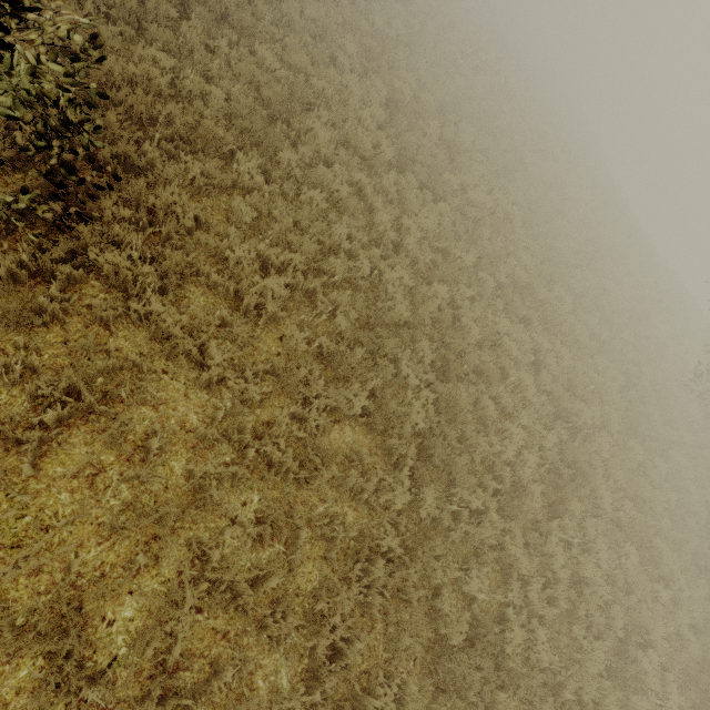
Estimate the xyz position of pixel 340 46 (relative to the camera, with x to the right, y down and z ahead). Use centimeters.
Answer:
(-47, -960, 1103)

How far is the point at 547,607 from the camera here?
561 cm

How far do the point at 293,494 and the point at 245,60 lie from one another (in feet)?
27.2

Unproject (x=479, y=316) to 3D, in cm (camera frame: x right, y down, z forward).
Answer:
(297, -91, 845)

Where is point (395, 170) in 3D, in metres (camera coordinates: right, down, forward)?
(1.12, -5.09, 9.79)

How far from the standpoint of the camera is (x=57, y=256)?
12.6 feet

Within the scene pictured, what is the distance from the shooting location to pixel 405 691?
156 inches

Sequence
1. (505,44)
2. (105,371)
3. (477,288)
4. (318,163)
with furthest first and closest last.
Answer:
1. (505,44)
2. (477,288)
3. (318,163)
4. (105,371)

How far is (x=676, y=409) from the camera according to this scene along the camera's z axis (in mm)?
13078

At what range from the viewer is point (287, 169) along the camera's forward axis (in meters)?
6.63

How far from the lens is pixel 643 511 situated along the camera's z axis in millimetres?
8852

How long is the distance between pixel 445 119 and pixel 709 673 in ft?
53.0

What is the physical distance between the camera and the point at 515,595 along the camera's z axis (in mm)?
5238

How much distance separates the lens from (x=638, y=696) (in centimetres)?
565

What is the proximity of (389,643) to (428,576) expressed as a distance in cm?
88

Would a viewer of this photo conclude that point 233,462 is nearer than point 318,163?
Yes

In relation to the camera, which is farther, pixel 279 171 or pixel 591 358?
pixel 591 358

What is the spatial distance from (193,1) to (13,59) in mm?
6567

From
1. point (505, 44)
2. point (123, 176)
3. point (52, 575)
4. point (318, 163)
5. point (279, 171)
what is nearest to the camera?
point (52, 575)

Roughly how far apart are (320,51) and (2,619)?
37.6ft

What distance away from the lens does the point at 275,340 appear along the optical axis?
525cm

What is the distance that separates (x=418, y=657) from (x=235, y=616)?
2.24m

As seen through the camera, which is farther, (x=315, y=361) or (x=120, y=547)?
(x=315, y=361)
